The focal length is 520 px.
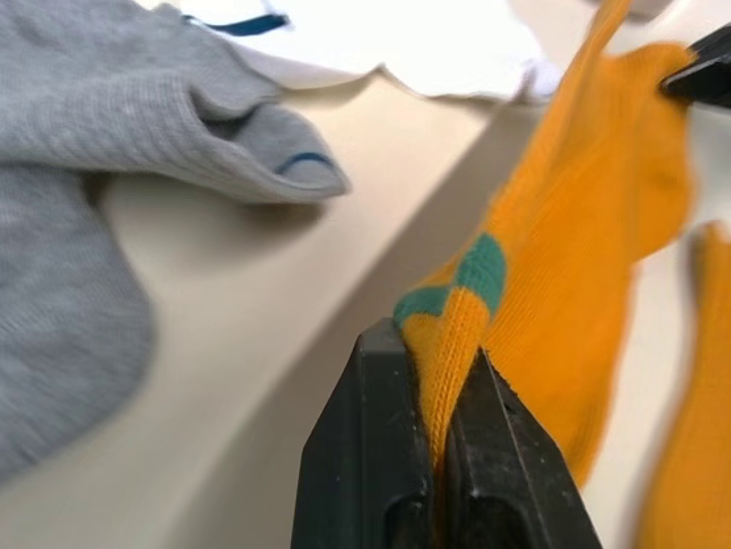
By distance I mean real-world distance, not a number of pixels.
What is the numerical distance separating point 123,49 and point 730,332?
23.1 cm

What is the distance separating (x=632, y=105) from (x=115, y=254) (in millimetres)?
177

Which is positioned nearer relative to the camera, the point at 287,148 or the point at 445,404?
the point at 445,404

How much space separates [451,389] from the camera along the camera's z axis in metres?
0.07

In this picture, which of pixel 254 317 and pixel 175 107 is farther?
pixel 254 317

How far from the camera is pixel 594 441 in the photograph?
0.14 meters

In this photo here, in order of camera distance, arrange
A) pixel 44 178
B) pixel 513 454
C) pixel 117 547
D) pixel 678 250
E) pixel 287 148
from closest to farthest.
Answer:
pixel 513 454 → pixel 117 547 → pixel 44 178 → pixel 287 148 → pixel 678 250

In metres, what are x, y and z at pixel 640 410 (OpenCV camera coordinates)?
(0.086, 0.042, 0.162)

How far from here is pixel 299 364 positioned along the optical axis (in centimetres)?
13.7

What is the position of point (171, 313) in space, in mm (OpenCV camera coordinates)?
(-50, 10, 134)

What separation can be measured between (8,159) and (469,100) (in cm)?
17.7

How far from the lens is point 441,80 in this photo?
0.716ft

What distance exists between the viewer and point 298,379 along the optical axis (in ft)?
0.44

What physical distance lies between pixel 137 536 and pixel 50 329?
0.163 ft

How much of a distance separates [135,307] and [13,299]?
0.03 metres

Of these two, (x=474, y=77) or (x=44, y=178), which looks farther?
(x=474, y=77)

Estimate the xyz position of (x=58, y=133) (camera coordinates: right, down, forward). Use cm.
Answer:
(-6.5, -3.0, 10.9)

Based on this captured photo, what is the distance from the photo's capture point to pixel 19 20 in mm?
164

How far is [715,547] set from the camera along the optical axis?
0.14 meters

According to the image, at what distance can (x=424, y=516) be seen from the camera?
55 mm

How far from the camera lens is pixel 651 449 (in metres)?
0.16

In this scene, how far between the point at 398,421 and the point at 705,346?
0.549ft

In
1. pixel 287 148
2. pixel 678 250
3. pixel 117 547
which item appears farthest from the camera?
pixel 678 250
